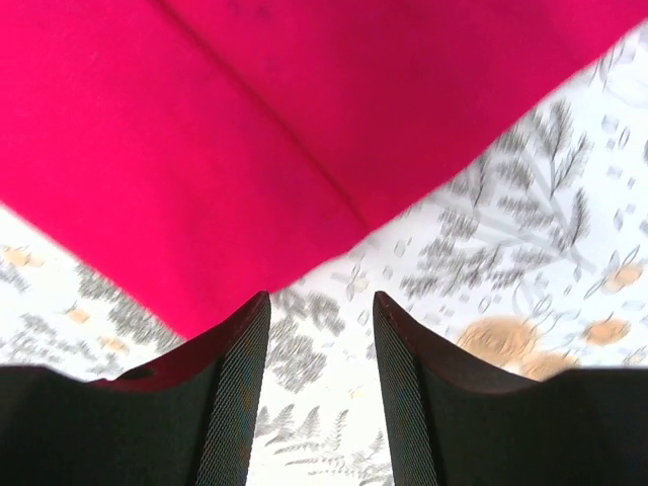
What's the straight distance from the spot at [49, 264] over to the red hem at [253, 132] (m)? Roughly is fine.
0.15
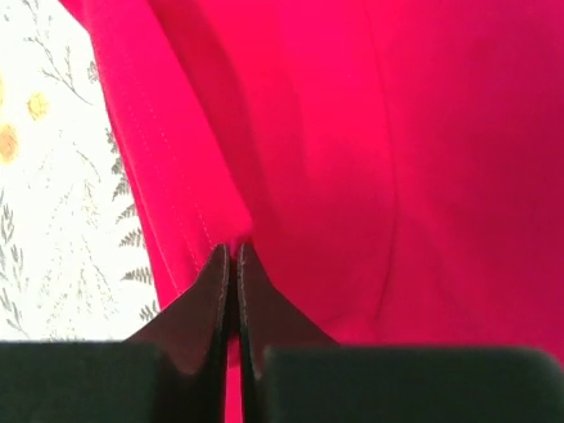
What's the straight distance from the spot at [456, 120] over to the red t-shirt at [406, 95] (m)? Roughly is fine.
0.02
